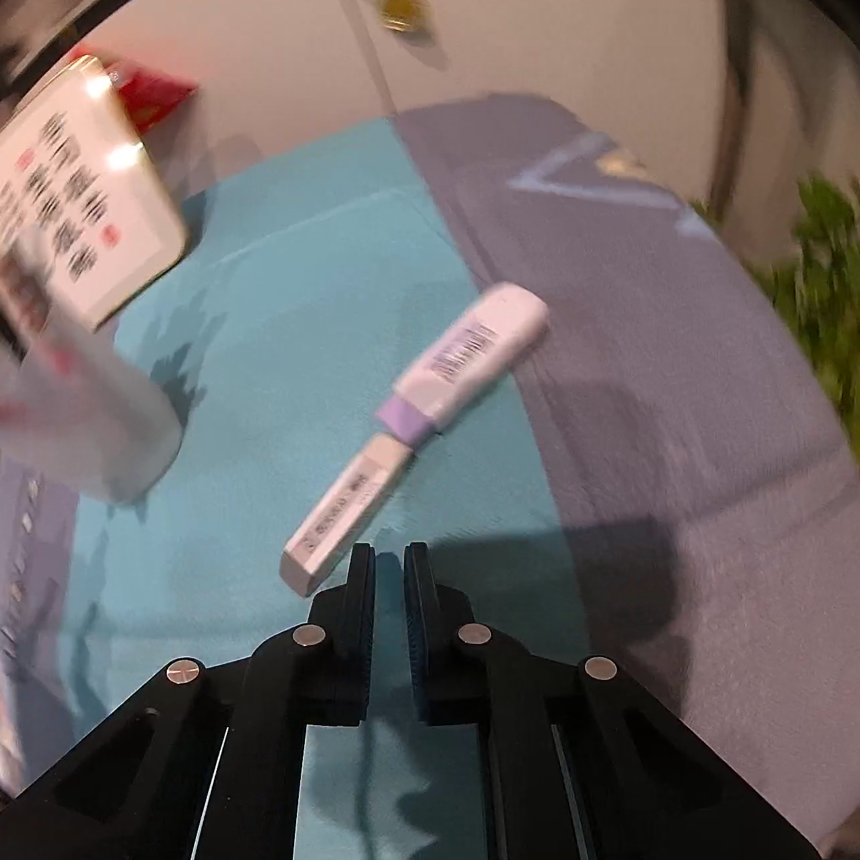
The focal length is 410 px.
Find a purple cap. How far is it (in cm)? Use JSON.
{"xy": [399, 415], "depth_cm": 14.3}
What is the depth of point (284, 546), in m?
0.138
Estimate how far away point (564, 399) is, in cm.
14.2
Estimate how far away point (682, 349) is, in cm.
13.4
